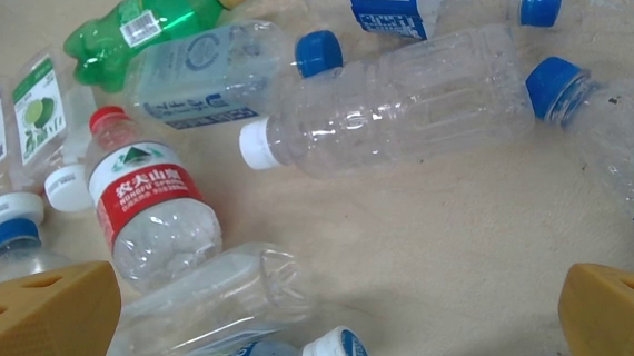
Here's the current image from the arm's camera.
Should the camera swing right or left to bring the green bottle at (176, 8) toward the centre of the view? left
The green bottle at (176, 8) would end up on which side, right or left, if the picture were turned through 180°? right
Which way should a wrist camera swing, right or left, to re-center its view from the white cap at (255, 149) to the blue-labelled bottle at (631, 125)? right
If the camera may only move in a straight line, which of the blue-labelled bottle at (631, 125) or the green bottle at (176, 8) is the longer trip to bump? the green bottle
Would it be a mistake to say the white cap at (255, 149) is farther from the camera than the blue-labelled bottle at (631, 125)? no
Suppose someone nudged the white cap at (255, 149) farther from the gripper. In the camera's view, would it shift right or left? left
